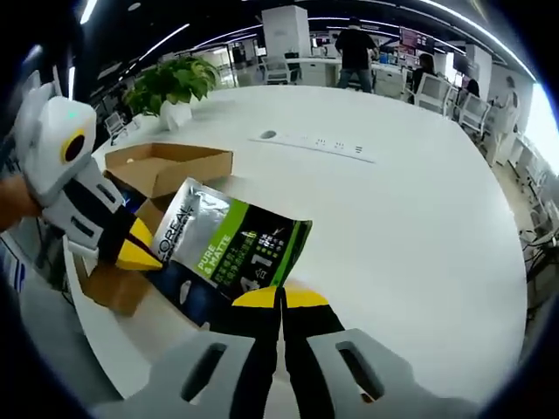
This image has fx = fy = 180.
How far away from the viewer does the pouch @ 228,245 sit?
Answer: 15 centimetres
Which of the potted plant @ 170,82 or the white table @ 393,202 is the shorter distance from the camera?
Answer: the white table
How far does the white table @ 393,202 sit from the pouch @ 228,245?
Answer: 24 centimetres
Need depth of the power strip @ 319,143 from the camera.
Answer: 37 centimetres
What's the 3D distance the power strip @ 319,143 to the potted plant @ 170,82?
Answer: 55 centimetres
